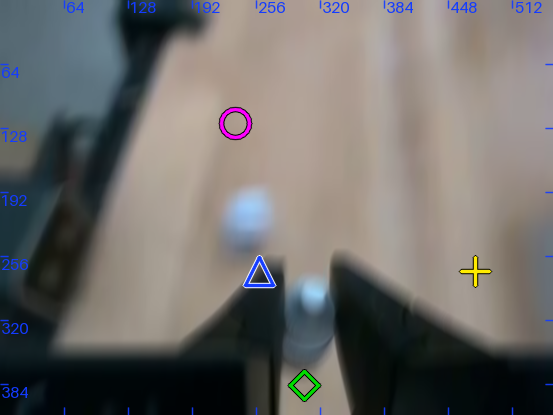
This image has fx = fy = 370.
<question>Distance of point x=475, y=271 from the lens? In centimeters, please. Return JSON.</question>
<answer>{"result_cm": 20.9}</answer>
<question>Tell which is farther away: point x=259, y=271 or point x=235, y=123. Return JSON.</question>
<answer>{"result": "point x=235, y=123"}</answer>
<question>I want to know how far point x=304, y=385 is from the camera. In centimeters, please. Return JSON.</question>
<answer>{"result_cm": 16.8}</answer>
